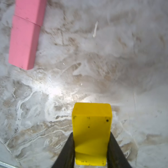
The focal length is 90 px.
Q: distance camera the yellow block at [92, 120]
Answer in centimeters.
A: about 7.1 centimeters
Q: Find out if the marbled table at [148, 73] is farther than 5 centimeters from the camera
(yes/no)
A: yes
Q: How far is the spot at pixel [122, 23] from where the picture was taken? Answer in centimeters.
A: about 12.2 centimeters
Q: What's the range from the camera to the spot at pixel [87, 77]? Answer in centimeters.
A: about 14.9 centimeters
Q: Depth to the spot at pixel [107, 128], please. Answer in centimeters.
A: about 7.2 centimeters
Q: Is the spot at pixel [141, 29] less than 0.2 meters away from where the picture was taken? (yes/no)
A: yes
